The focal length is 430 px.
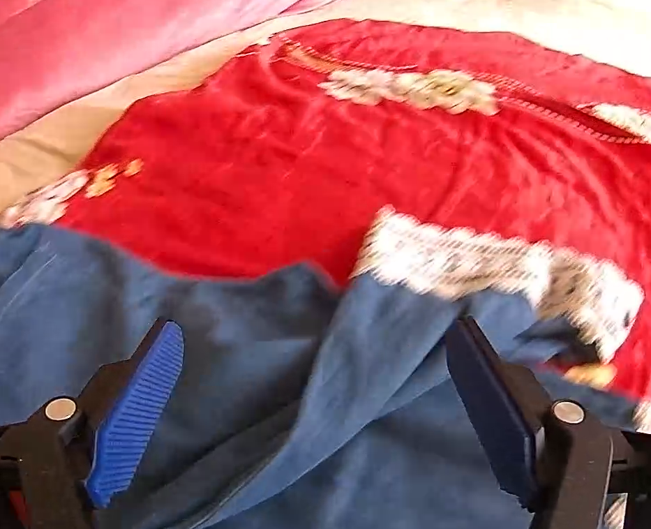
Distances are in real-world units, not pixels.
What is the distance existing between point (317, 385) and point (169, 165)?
0.290m

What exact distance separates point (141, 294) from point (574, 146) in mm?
399

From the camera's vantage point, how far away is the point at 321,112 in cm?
41.0

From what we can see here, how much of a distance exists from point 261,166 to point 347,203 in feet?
0.306

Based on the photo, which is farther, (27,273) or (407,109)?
(407,109)

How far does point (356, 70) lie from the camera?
1.654 ft

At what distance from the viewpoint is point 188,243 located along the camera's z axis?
1.051 ft

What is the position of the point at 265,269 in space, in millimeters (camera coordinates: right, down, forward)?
(-41, 4, 296)

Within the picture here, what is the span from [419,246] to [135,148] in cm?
31.7

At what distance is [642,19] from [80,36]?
1.245 metres

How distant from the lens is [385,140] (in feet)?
1.247

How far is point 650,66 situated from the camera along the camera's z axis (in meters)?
0.510

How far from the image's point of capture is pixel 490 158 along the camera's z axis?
353 millimetres

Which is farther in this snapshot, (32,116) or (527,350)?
(32,116)

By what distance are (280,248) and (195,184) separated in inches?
4.62

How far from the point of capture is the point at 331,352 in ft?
0.691

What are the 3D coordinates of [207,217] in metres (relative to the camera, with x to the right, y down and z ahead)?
(-0.095, -0.037, 0.338)

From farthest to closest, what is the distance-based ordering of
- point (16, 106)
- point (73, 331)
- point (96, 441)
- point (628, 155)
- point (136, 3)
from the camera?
1. point (136, 3)
2. point (16, 106)
3. point (628, 155)
4. point (73, 331)
5. point (96, 441)

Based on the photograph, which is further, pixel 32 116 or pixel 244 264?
pixel 32 116

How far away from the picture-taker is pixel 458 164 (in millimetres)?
350

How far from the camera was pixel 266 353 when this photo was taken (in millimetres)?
214

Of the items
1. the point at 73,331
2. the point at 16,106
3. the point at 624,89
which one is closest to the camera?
the point at 73,331

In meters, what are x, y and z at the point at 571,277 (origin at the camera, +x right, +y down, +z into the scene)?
(0.154, 0.012, 0.239)
